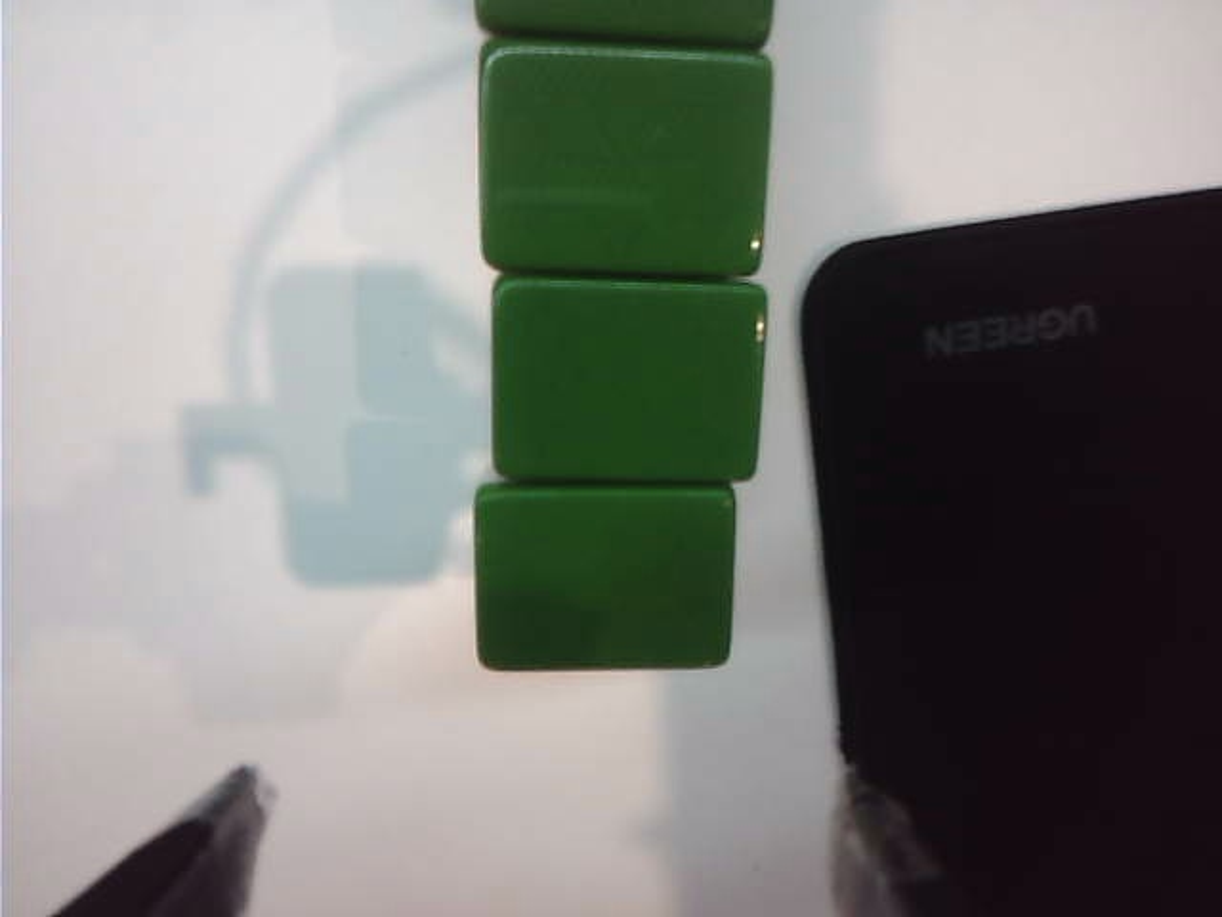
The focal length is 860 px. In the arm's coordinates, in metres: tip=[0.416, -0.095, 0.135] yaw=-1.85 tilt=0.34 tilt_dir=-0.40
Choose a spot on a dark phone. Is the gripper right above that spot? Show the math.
Dark phone: pixel (1016, 373)
Spot straight below the gripper: (559, 633)
Gap right in the picture ≈ 0.094 m
Gap up in the picture ≈ 0.043 m
Picture right, in the arm's axes = (cos(yaw), sin(yaw)) = (cos(-1.85), sin(-1.85)) = (-0.276, -0.961)
Picture up, in the arm's axes = (-sin(yaw), cos(yaw)) = (0.961, -0.276)
Move = gap right × picture right + gap up × picture up = 0.094 × (-0.276, -0.961) + 0.043 × (0.961, -0.276) = (0.015, -0.102) m
Target = tip + move = (0.416, -0.095) + (0.015, -0.102) = (0.431, -0.197) m
Distance to move = √(0.015² + (-0.102)²) = 0.103 m
Lined up (within 0.02 m)? 0.103 ≥ 0.02, so no
